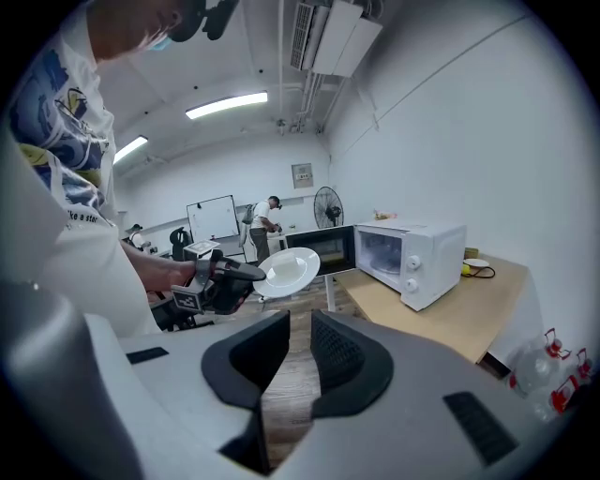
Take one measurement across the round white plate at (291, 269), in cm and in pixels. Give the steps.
Actual span ≈ 15.3 cm
Opposite edges: (254, 286), (319, 258)
Span in the image = √((319 - 254)² + (286 - 258)²) = 71 px
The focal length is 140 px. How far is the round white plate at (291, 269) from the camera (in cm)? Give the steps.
Distance = focal length × actual span / span in the image = 140 × 15.3 / 71 = 30.2 cm
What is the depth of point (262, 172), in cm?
291.5
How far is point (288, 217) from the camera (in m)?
3.152
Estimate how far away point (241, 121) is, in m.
2.224
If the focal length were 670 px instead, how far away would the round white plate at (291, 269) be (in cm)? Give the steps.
Distance = focal length × actual span / span in the image = 670 × 15.3 / 71 = 144.4 cm
